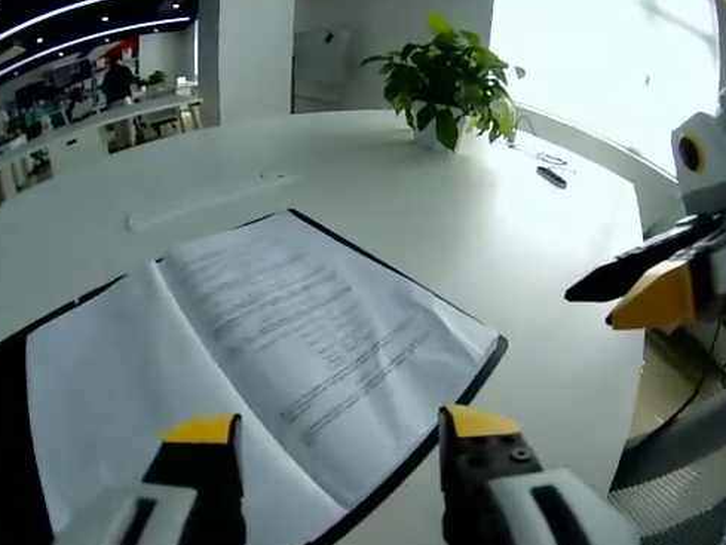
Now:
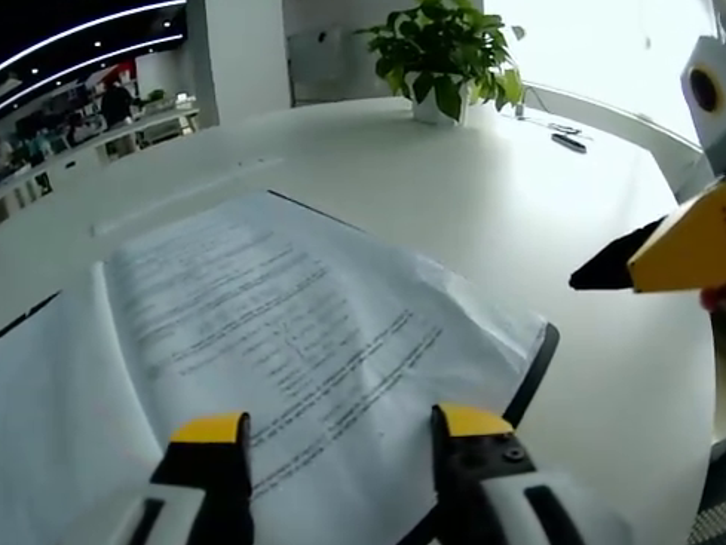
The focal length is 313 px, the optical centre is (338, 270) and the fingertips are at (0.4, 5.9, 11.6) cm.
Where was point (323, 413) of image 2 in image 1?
[356, 379]
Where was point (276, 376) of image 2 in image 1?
[322, 355]
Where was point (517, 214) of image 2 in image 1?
[500, 240]
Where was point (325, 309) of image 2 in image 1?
[353, 314]
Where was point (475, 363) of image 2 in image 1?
[449, 353]
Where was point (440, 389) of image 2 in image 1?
[427, 368]
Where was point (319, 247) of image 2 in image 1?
[345, 268]
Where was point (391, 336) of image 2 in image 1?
[396, 335]
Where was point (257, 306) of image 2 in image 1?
[304, 308]
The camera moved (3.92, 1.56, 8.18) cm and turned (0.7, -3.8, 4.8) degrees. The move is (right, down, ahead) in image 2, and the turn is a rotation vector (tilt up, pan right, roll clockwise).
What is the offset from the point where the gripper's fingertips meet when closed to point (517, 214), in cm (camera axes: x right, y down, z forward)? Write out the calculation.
Match in image 1: (500, 240)
Lens distortion: too large to triangulate
Estimated depth ≈ 27.3 cm
Right of the camera ≈ 17.9 cm
Down from the camera ≈ -5.6 cm
Offset = (right, down, depth) - fingertips = (17.9, -5.6, 27.3) - (0.4, 5.9, 11.6) = (17.5, -11.5, 15.7) cm
Between the fingers? no
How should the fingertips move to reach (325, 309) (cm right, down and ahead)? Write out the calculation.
Match in image 1: (353, 314)
Lens distortion: small
Corrected for the turn = (353, 314) rotated by (-0.7, 3.8, -4.8) degrees = (378, 316)
Disparity in x = 378 - 325 = 53 px
Pixels from centre = 378 - 338 = 40 px
Depth = (focal length × move right - pixels from centre × move ahead) / disparity = (313 × 3.92 - 40 × 8.18) / 53 = (1226.96 - 327.2) / 53 = 899.76 / 53 = 17.0 cm
Right of the camera = (x - centre x) × depth / focal length = (325 - 338) × 17.0 / 313 = -0.7 cm
Down from the camera = (y - centre y) × depth / focal length = (309 - 270) × 17.0 / 313 = 2.1 cm
Offset = (right, down, depth) - fingertips = (-0.7, 2.1, 17.0) - (0.4, 5.9, 11.6) = (-1.1, -3.8, 5.4) cm
Between the fingers? no
